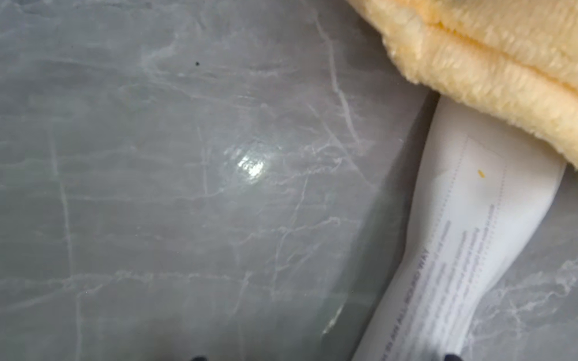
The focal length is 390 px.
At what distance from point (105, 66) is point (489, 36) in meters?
0.118

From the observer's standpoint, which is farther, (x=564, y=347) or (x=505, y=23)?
(x=564, y=347)

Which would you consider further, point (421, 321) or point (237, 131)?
point (237, 131)

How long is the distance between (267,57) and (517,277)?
0.116m

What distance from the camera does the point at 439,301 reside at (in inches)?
4.30

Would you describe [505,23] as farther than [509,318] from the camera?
No

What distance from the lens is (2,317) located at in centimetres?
11.4

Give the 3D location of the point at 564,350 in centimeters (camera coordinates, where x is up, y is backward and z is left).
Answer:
(-5.6, -13.0, -9.8)

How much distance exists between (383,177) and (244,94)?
56 millimetres

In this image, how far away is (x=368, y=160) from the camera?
13.4cm

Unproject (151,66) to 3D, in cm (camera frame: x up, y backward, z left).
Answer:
(3.6, -13.1, 4.4)

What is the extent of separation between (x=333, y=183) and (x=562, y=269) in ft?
0.300

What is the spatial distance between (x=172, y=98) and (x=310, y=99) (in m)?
0.046

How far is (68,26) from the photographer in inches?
5.14

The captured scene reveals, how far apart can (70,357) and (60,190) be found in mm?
44

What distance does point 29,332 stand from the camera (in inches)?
4.50

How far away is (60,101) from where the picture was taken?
12.6cm

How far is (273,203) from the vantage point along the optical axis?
0.420ft

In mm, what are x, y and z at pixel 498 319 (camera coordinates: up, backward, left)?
(-45, -129, -73)

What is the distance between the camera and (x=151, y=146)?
12.7 cm

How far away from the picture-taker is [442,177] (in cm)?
12.3
